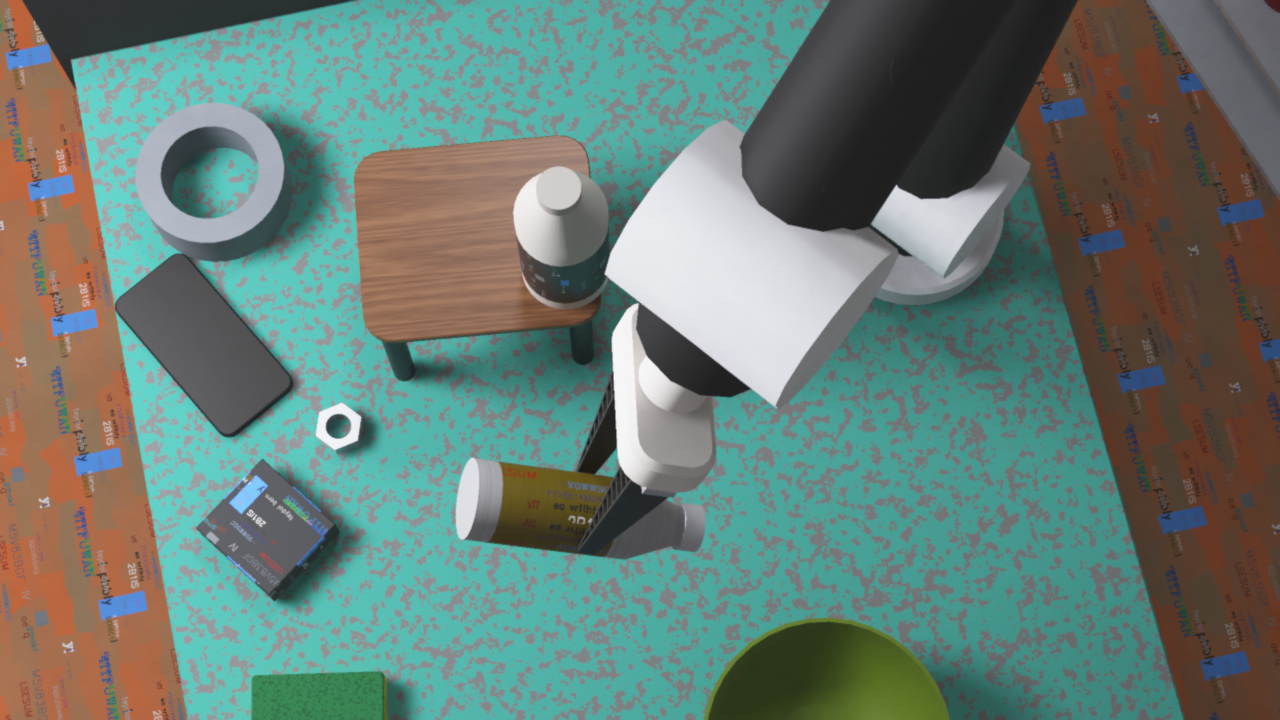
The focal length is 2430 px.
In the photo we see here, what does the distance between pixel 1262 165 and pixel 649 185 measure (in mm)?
1020

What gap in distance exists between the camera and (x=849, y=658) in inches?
70.90

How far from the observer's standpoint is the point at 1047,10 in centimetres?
153.0

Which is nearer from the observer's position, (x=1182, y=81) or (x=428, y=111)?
(x=428, y=111)

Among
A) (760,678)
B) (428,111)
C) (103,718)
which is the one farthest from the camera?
(103,718)

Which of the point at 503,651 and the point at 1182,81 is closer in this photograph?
the point at 503,651

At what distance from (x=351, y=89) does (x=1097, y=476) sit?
26.12 inches

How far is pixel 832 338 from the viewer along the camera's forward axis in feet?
4.237

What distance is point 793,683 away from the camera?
5.944 feet

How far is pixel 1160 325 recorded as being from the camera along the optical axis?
2.647m

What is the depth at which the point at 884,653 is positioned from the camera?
1782 millimetres

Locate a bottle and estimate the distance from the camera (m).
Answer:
[563,237], 1.634 m

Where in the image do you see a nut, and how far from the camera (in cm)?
(333, 416), 186.6 cm

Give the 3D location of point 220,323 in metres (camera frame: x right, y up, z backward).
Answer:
(-0.326, 0.028, -1.890)

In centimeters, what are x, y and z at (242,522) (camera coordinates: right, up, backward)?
(-29.8, -12.2, -182.6)

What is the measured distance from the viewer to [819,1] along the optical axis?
1972mm

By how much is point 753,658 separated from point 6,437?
1.138 meters

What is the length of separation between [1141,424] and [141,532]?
107.6cm

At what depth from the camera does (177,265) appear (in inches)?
74.91
